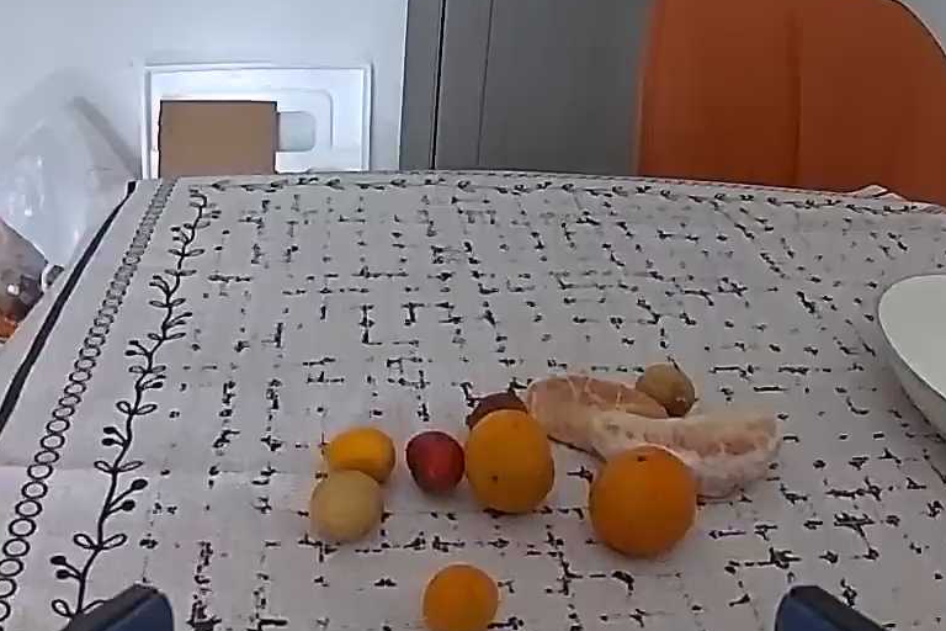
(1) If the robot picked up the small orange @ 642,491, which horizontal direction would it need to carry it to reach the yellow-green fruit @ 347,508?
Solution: Left.
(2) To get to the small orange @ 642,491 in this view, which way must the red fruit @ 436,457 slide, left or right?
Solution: Right.
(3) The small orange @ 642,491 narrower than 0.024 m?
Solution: Nope.
